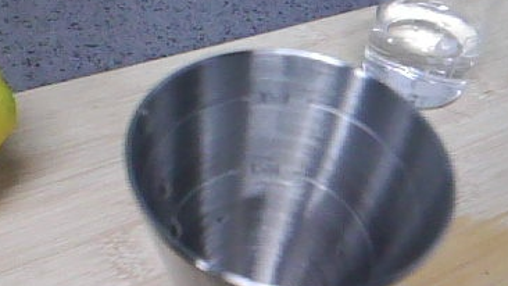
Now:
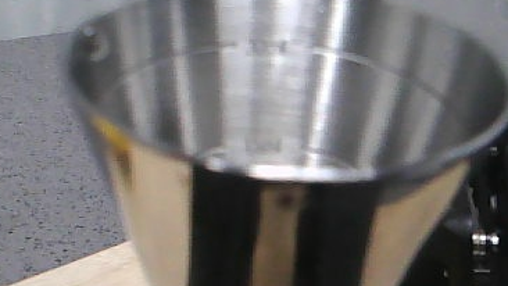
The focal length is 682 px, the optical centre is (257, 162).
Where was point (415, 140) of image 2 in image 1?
moved
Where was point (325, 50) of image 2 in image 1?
moved
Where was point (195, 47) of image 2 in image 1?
moved
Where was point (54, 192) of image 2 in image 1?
out of view
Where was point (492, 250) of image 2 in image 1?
out of view
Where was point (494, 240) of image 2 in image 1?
out of view
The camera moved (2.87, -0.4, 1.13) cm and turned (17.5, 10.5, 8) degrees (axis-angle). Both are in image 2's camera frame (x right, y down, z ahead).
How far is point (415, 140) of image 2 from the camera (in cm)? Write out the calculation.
Match in image 1: it moved, so can't triangulate
Estimated depth ≈ 9.8 cm
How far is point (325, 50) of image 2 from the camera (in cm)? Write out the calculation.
Match in image 1: it moved, so can't triangulate
Estimated depth ≈ 10.4 cm
